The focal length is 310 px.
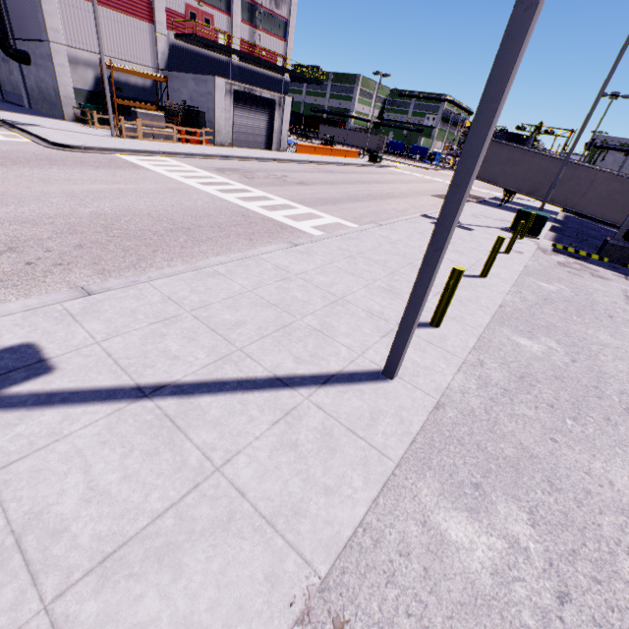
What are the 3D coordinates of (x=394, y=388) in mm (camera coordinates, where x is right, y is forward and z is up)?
(1092, 4289, -1012)

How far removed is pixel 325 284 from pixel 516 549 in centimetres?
507

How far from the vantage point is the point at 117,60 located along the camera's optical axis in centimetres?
2578

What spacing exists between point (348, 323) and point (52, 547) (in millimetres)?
4387

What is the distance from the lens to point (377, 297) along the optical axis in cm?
667

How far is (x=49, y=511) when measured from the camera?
243 cm

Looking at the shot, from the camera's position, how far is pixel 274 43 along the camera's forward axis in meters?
35.8

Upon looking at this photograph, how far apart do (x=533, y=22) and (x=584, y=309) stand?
333 inches

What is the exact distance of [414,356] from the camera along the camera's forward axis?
198 inches

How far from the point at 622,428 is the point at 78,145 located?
75.3 ft

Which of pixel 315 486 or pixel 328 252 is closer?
pixel 315 486

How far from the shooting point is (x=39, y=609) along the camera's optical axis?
1.97 m

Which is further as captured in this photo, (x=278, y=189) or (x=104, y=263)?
(x=278, y=189)

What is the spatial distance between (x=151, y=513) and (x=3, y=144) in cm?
2044

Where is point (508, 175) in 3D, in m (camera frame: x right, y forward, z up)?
(14.08, 22.81, 10.09)

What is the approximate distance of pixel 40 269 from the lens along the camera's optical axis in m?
5.91

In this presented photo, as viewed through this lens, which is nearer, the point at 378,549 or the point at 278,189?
the point at 378,549

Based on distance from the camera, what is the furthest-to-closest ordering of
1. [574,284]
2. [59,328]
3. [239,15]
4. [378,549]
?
[239,15]
[574,284]
[59,328]
[378,549]

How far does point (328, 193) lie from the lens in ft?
59.4

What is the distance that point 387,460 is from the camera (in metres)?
3.31

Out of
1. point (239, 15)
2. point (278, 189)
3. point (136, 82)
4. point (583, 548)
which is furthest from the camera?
point (239, 15)

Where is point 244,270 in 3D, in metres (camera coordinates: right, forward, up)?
(-1.50, 6.71, 0.93)

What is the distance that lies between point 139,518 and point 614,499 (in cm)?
489
